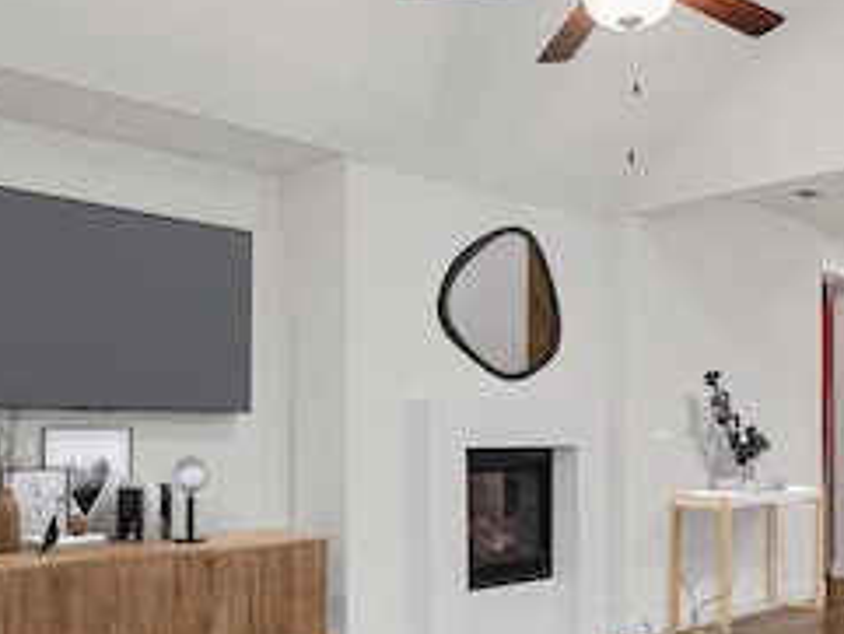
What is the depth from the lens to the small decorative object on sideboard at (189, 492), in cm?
449.8
